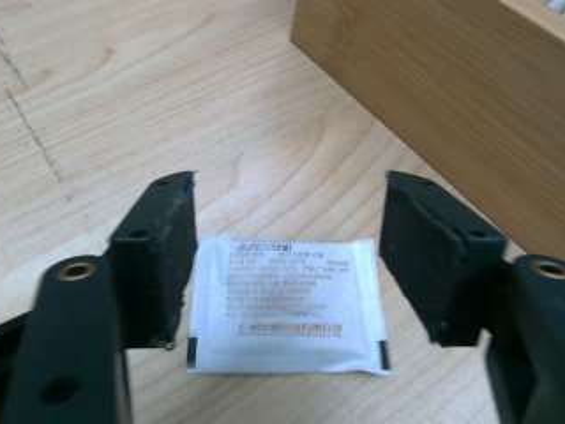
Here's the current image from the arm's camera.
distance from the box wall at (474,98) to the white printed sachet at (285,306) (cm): 11
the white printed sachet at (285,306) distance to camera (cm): 13
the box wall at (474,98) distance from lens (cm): 15
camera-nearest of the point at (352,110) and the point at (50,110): point at (50,110)
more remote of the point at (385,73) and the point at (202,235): point at (385,73)
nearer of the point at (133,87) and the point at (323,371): point at (323,371)
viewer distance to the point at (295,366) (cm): 13
